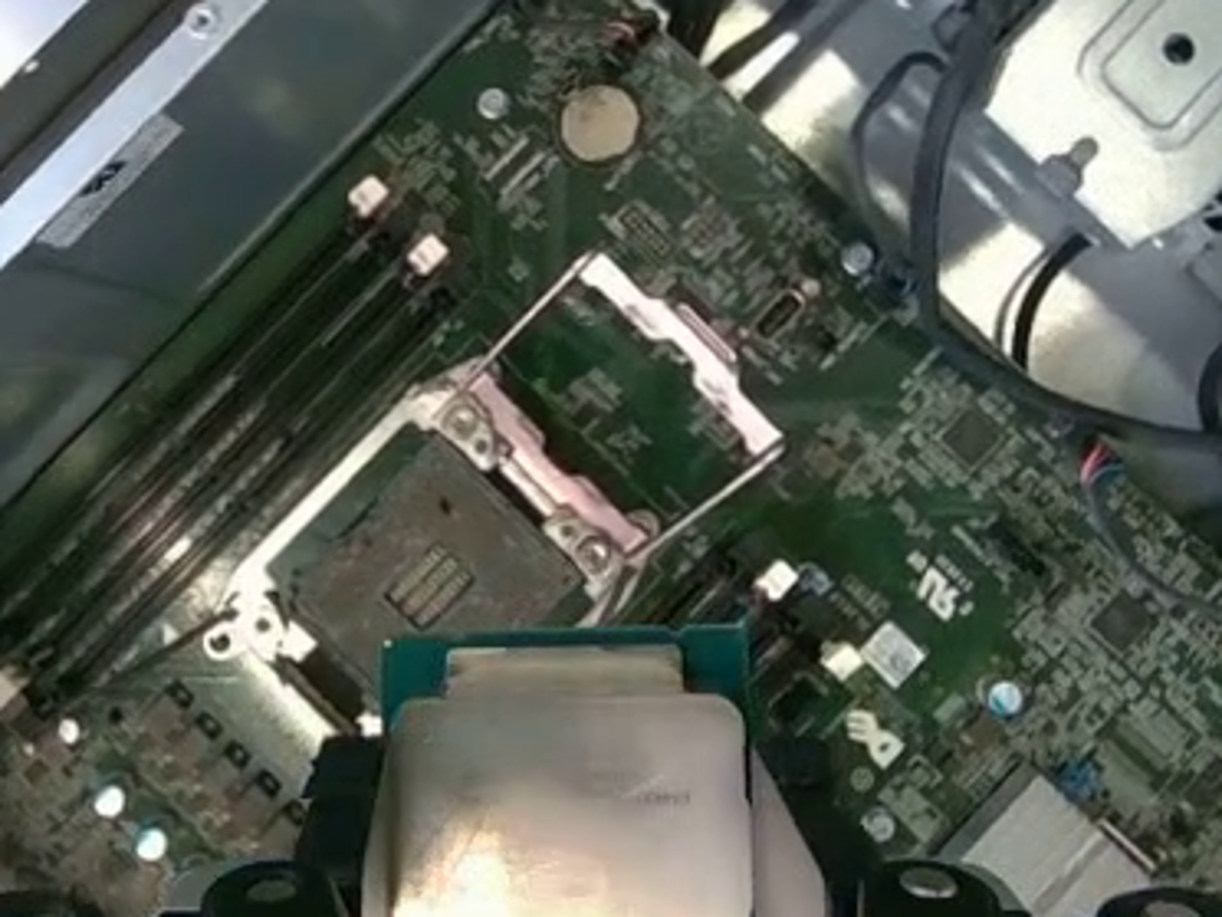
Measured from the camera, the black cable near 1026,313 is 33.3 centimetres away.
